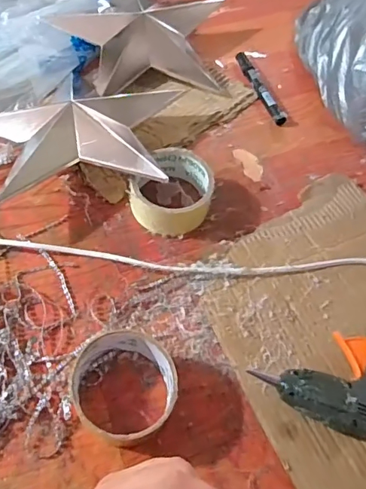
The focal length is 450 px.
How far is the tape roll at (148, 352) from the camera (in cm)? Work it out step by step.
Opposite edges: (123, 330), (123, 445)
True span across the line of sight ≈ 9.5 cm
Span in pixels = 445 - 330 = 115 px
Distance from the camera = focal length · true span / span in pixels = 450 · 9.5 / 115 = 37.2 cm
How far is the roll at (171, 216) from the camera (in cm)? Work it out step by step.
Opposite edges: (172, 147), (172, 237)
True span across the line of sight ≈ 9.6 cm
Span in pixels = 237 - 147 = 90 px
Distance from the camera = focal length · true span / span in pixels = 450 · 9.6 / 90 = 48.0 cm
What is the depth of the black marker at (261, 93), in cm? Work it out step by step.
Opposite edges: (238, 53), (284, 124)
True span across the line of sight ≈ 11.2 cm
Span in pixels = √((284 - 238)² + (124 - 53)²) = 85 px
Distance from the camera = focal length · true span / span in pixels = 450 · 11.2 / 85 = 59.3 cm
